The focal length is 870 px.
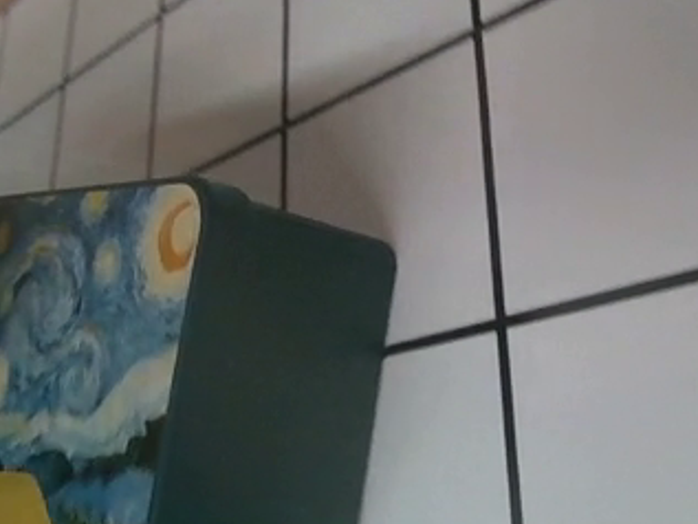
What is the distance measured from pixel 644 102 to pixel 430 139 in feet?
0.262

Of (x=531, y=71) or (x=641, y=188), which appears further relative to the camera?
(x=531, y=71)

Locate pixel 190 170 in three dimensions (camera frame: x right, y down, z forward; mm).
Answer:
(-70, -42, 399)

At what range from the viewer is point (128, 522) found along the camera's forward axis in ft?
0.755

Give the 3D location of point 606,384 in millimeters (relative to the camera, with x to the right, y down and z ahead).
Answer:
(68, 32, 226)

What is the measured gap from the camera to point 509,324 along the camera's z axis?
25.3 centimetres

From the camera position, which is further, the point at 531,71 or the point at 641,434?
the point at 531,71

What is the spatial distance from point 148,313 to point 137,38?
0.264 m

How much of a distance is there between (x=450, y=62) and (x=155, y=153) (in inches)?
7.27

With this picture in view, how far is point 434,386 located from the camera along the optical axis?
0.883 feet

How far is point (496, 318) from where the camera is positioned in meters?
0.256

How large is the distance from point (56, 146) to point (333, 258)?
0.294m

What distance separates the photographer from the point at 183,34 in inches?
16.94

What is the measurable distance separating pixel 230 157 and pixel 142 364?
0.154 m

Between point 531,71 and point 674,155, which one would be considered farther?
point 531,71

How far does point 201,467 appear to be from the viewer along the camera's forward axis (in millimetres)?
234

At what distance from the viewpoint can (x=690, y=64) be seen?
0.734 ft

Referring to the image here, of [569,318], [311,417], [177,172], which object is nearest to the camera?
[569,318]

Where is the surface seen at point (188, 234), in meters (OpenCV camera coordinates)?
(-0.042, -0.008, 0.237)

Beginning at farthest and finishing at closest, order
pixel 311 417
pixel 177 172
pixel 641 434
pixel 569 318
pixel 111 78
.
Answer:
pixel 111 78
pixel 177 172
pixel 311 417
pixel 569 318
pixel 641 434

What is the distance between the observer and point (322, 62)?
0.344m

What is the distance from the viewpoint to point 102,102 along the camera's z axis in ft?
1.570
